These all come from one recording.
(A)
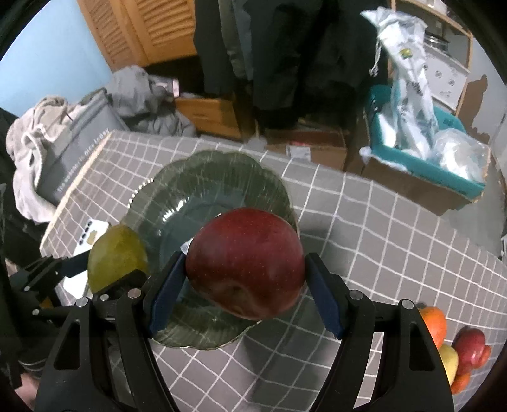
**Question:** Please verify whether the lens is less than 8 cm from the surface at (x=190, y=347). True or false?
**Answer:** false

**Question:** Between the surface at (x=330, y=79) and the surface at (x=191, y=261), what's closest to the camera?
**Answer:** surface at (x=191, y=261)

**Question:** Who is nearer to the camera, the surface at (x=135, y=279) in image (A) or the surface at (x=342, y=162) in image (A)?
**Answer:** surface at (x=135, y=279) in image (A)

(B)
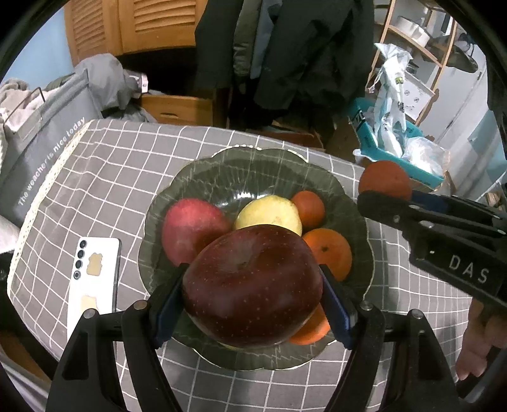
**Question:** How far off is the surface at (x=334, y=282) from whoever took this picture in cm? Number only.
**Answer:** 8.7

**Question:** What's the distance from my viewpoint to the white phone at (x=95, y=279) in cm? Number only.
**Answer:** 16.7

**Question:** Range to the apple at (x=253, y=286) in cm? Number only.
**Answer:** 7.4

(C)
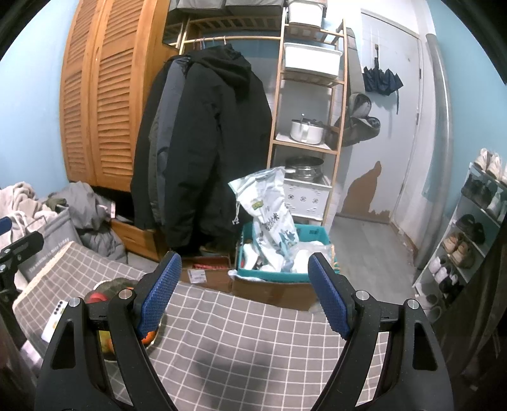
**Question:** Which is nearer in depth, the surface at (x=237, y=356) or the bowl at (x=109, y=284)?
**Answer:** surface at (x=237, y=356)

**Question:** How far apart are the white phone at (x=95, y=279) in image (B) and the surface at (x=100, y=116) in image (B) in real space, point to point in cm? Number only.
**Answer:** 37.9

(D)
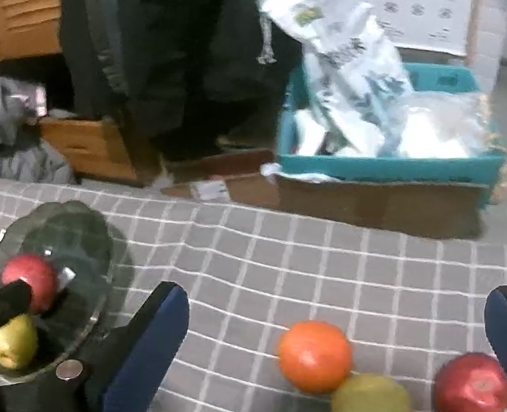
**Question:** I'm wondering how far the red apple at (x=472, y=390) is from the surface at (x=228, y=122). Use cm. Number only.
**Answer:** 88.7

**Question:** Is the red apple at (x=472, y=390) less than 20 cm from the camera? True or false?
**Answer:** false

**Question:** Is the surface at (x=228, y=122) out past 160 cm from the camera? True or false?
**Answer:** false

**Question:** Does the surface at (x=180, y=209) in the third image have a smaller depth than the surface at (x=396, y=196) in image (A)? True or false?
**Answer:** false

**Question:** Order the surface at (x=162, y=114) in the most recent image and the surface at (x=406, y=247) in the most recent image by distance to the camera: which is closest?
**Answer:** surface at (x=406, y=247) in the most recent image

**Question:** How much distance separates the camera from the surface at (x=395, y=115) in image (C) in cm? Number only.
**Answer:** 115.8

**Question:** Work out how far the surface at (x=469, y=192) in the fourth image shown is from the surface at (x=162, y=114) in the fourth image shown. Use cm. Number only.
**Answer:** 54.6

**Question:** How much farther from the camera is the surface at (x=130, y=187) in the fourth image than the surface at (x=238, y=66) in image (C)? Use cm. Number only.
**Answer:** 49.7

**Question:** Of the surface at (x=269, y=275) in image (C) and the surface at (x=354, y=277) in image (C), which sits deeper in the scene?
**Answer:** surface at (x=354, y=277) in image (C)

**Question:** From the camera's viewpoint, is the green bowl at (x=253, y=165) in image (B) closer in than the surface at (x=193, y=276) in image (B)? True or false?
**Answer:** false

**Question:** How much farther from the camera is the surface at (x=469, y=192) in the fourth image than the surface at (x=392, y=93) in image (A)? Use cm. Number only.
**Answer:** 26.5

